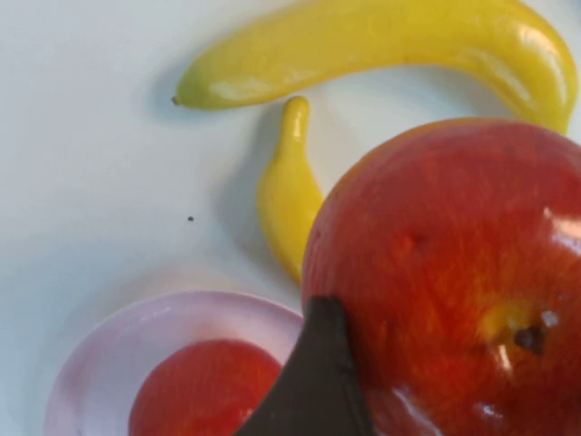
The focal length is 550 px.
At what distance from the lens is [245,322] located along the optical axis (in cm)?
29.3

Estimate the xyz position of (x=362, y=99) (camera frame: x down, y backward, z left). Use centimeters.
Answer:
(-6.1, -26.7, -3.7)

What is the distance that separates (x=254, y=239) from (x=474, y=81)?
13.2 centimetres

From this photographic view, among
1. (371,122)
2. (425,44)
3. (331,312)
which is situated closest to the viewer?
(331,312)

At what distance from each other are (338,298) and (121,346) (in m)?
0.228

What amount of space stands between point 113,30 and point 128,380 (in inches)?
7.35

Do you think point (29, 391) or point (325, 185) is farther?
point (29, 391)

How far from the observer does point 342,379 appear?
7.6 cm

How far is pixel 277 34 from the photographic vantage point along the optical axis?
0.782 feet

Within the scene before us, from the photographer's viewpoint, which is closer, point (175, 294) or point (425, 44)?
point (425, 44)

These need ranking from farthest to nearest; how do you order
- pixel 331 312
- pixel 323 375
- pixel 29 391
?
pixel 29 391, pixel 331 312, pixel 323 375

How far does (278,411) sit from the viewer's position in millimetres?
68

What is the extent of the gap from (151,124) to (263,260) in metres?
0.091

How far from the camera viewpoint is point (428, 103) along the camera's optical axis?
0.264 meters

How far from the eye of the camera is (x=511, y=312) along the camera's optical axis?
8.8 cm

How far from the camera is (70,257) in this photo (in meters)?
0.301

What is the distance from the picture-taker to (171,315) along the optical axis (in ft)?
0.967

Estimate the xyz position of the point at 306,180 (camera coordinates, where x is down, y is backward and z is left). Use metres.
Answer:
(-0.021, -0.260, -0.009)

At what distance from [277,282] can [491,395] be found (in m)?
0.206

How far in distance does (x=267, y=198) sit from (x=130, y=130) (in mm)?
85

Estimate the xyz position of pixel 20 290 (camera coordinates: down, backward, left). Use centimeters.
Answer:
(3.6, -30.8, 14.8)

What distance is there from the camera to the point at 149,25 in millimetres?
274
